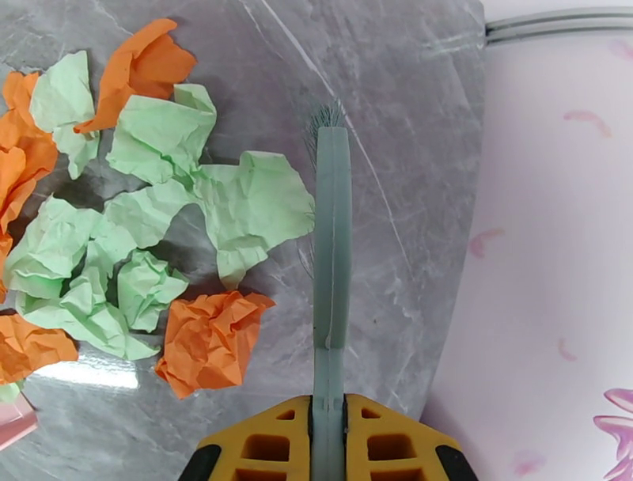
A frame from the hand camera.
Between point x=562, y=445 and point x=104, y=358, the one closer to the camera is point x=104, y=358.
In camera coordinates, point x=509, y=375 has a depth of 366 mm.
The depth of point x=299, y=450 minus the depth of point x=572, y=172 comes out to -267 mm.
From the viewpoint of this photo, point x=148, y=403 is 195 mm away.
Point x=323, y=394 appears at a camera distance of 75 mm.
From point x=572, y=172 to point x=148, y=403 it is 513 mm.
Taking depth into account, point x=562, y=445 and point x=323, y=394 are 430 mm apart.
